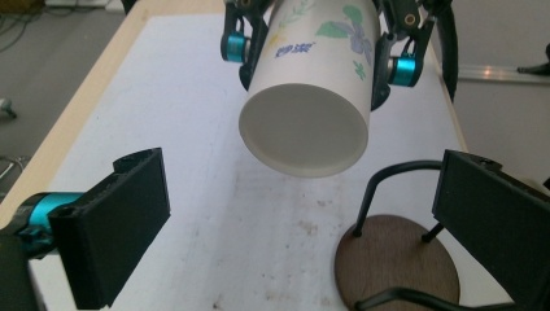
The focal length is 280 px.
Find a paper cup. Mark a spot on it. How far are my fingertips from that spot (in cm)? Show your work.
Where the fingertips would meet: pixel (300, 170), depth ≈ 11.2 cm
Paper cup: pixel (306, 110), depth ≈ 10.6 cm
Forward = object depth - fingertip depth = 10.6 - 11.2 = -0.6 cm
Right of the fingertips ≈ 0.2 cm
Down from the fingertips ≈ -2.3 cm
Total distance = √(forward² + right² + down²) = √((-0.6)² + 0.2² + (-2.3)²) = 2.4 cm
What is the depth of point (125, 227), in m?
0.07
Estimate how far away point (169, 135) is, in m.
0.38
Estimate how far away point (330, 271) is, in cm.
26.5
